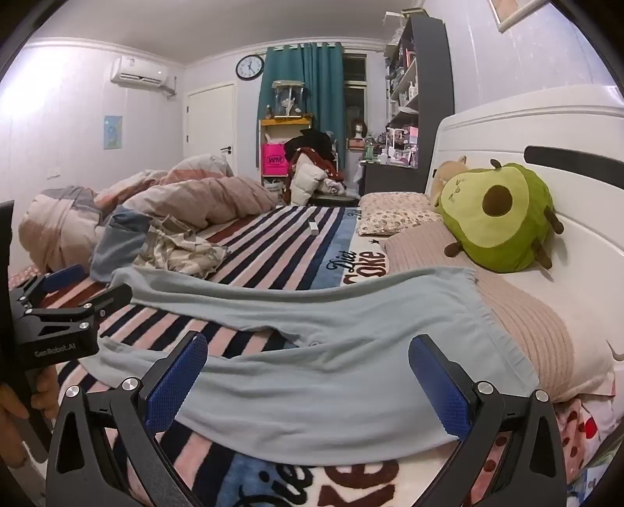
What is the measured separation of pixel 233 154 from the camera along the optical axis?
10.000 ft

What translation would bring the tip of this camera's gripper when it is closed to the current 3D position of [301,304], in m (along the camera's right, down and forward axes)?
(-0.010, 0.043, 0.363)

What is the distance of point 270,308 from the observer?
0.479 meters

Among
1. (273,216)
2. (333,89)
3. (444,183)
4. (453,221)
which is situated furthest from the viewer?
(333,89)

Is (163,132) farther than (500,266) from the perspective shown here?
Yes

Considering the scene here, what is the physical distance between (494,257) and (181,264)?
73.1 cm

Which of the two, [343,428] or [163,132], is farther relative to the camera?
[163,132]

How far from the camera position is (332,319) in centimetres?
43.9

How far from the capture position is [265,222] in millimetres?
1094

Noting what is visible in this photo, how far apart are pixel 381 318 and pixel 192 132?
3862 millimetres

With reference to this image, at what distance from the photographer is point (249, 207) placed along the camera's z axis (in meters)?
1.126

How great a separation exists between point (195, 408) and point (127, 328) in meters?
0.267

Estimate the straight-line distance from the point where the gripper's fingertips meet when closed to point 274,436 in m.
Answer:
0.196

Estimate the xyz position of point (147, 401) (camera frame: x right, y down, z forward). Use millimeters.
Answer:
(-56, 49, 61)

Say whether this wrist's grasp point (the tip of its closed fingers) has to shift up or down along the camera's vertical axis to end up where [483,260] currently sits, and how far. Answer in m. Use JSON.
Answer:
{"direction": "up", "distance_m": 0.047}

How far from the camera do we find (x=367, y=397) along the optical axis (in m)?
0.263

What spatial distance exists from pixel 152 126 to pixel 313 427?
3.650m

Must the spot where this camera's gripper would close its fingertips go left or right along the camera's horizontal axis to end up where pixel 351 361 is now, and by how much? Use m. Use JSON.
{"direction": "right", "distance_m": 0.064}

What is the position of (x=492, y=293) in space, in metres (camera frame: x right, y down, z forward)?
(0.336, 0.051, 0.334)

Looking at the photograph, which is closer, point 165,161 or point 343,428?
point 343,428

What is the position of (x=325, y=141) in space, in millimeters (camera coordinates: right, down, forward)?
(180, -1167, 2045)

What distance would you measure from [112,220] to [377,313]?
73.1 centimetres

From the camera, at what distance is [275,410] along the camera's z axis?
0.264m

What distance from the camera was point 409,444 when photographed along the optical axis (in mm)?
198

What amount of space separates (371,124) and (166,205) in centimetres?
275.2

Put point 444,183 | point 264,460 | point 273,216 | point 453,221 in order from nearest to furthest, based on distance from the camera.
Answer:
point 264,460 → point 453,221 → point 444,183 → point 273,216

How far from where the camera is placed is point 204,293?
1.644 ft
